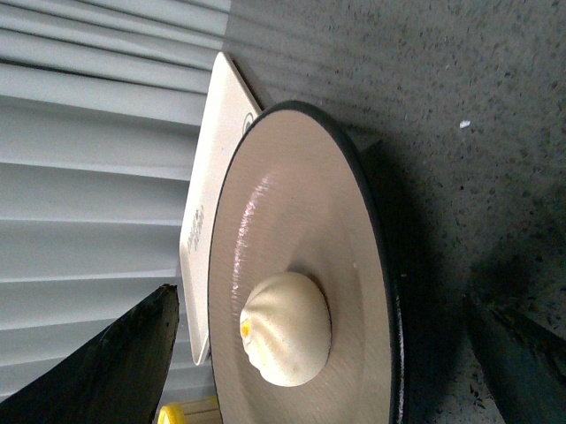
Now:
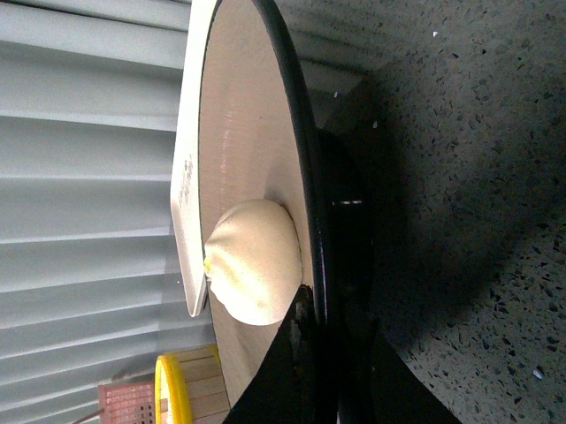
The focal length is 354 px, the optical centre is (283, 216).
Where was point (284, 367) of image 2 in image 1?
on the gripper
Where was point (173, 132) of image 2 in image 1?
[183, 182]
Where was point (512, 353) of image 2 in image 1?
out of view
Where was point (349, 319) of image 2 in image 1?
on the gripper
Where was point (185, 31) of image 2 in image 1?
[200, 93]
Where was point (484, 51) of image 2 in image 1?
[464, 187]
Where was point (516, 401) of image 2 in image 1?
out of view
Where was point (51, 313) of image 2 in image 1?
[53, 351]
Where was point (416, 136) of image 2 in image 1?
[411, 241]
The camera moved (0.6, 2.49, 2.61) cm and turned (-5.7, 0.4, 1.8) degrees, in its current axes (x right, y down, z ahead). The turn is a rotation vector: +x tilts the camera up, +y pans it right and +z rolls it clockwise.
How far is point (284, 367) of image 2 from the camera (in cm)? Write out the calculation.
In image 1: it moves with the camera, so can't triangulate
Depth by eye ≈ 6.7 cm
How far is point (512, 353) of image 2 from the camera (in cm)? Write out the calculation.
In image 1: out of view, so can't triangulate
Depth by eye ≈ 10.5 cm
